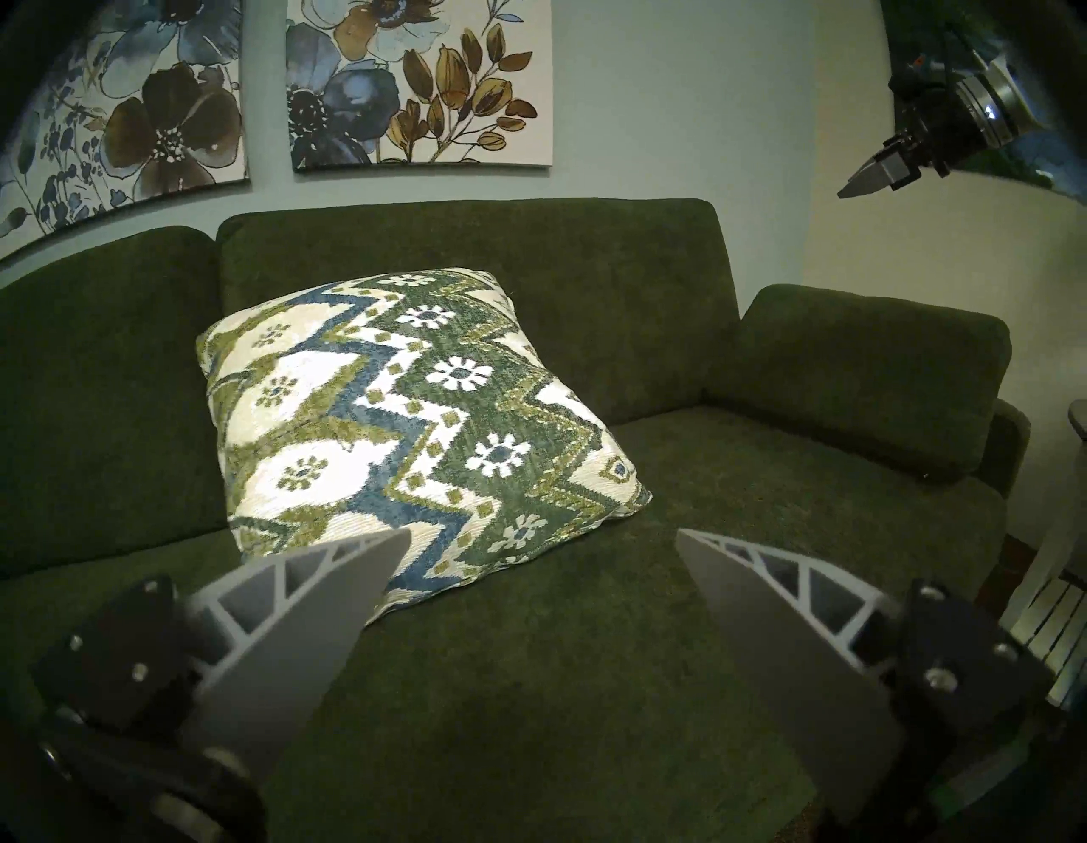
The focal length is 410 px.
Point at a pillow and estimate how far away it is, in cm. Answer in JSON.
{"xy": [383, 402], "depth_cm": 34.9}
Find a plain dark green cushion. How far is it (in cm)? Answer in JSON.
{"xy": [892, 379], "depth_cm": 54.0}
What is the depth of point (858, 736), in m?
0.05
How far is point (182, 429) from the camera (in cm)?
48.5
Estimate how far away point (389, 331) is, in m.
0.39
